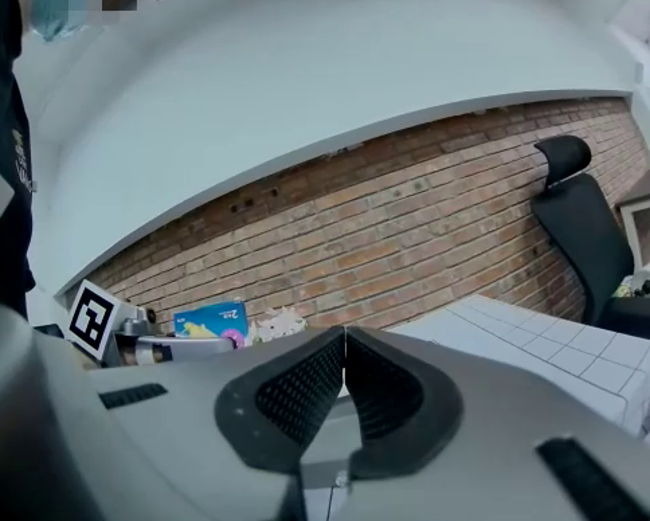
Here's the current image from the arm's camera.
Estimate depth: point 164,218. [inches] That's 30 inches.
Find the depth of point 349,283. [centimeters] About 73 centimeters from the camera.
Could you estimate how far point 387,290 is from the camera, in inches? Around 28 inches.
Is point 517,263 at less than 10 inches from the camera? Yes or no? no
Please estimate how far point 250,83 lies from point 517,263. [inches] The distance is about 53 inches.
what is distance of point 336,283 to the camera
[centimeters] It's about 74 centimeters away.
